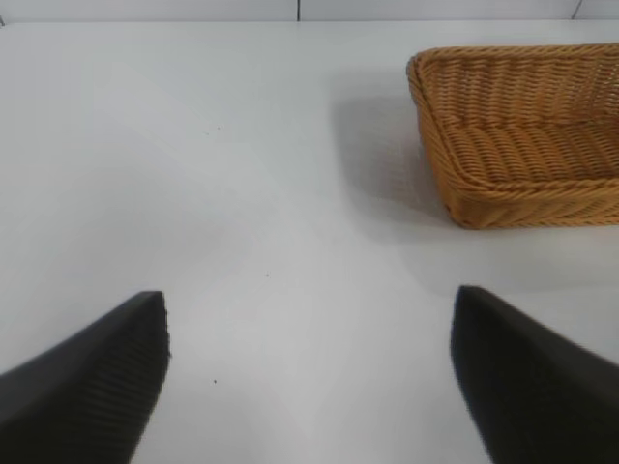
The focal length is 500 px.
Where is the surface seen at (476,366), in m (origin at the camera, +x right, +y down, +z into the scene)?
(0.035, 0.032, 0.109)

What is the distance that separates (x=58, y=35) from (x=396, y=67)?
425mm

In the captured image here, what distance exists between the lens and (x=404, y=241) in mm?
460

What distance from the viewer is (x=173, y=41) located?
25.12 inches

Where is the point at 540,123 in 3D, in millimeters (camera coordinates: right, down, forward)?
(244, -104, 545)

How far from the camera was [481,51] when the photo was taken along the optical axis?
49.8cm

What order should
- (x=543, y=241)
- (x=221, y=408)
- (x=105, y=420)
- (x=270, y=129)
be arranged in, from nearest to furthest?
1. (x=105, y=420)
2. (x=221, y=408)
3. (x=543, y=241)
4. (x=270, y=129)

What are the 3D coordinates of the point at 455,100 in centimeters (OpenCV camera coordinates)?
(14.7, -12.6, 53.0)

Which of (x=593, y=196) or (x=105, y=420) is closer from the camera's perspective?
(x=105, y=420)

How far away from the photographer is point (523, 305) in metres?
0.424

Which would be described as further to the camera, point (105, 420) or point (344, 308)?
point (344, 308)

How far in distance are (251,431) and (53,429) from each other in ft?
0.986

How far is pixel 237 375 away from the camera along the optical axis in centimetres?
37.2

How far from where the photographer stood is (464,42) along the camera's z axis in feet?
2.205

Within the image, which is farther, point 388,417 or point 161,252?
point 161,252

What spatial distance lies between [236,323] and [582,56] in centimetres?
42.6

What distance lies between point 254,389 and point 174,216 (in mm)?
182

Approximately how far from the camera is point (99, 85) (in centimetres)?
57.5

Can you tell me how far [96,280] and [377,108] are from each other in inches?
13.71

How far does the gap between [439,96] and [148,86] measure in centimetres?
32.8

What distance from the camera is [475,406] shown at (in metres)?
0.111

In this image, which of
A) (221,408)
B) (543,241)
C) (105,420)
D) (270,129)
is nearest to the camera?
(105,420)

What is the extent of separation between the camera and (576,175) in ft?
1.620
